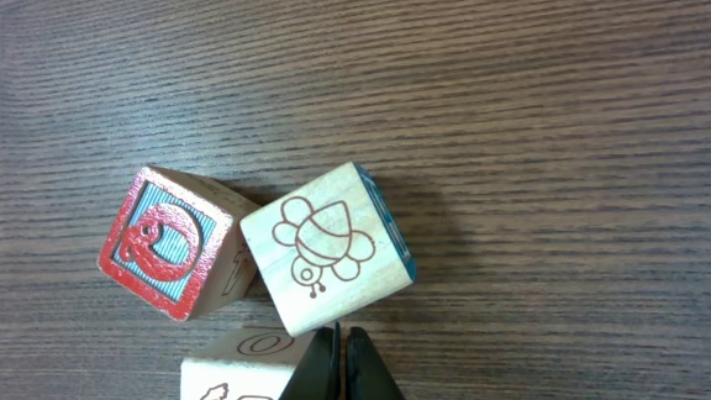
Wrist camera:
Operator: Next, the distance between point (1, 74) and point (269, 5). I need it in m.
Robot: 0.110 m
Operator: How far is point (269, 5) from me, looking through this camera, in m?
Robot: 0.126 m
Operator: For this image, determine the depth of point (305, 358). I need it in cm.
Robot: 7.5 cm
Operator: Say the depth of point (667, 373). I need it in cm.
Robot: 10.2 cm
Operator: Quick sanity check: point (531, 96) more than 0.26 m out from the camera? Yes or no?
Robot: no
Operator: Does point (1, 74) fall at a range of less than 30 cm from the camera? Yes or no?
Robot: yes
